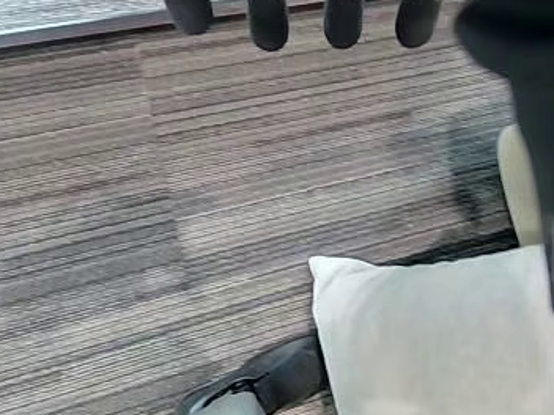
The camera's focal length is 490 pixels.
What depth does the camera see the point at (285, 293) at? Tell me briefly.
Answer:
Maybe 56.0 cm.
Say how far the point at (376, 345) is from the point at (285, 293). Tell me briefly.
Answer:
That's roughly 12.5 cm.
Does the point at (376, 345) or the point at (263, 124) sit farther from the camera? Tell me briefly.
Answer:
The point at (263, 124).
Calculate the distance from the point at (263, 124) to the point at (348, 60). Tell me briefly.
Answer:
Approximately 13.7 cm.
Looking at this photo, what's the depth of the point at (55, 246)? Tell me briefly.
Answer:
That's 54.4 cm.
